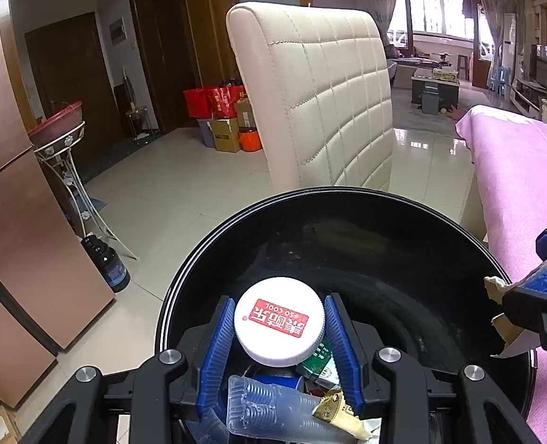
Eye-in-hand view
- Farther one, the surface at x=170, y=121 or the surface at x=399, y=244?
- The surface at x=170, y=121.
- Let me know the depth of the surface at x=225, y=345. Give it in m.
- 0.10 m.
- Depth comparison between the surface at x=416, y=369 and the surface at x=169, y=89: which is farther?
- The surface at x=169, y=89.
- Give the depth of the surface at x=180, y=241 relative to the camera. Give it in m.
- 1.54 m.
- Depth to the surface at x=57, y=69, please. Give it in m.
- 2.44 m.
